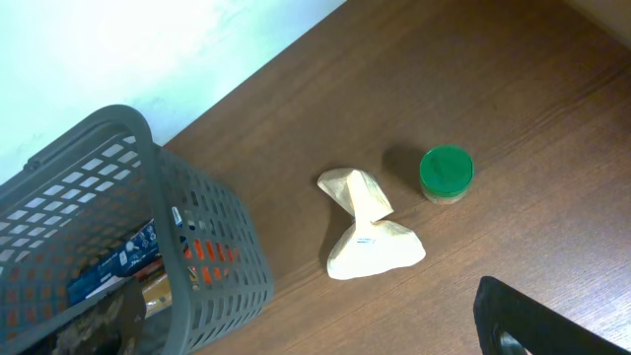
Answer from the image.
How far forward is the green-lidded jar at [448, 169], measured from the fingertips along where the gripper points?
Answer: 30.9 centimeters
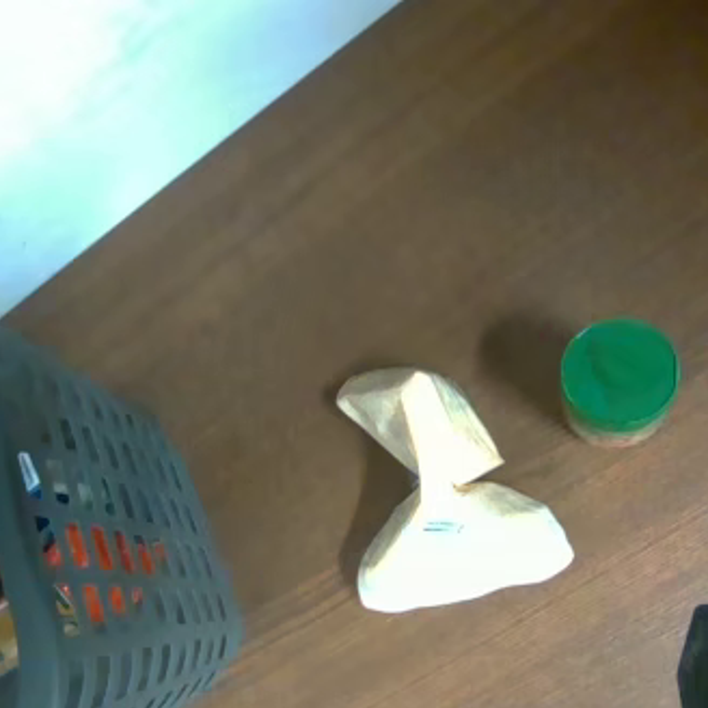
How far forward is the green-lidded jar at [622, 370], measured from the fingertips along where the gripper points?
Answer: 30.9 centimeters
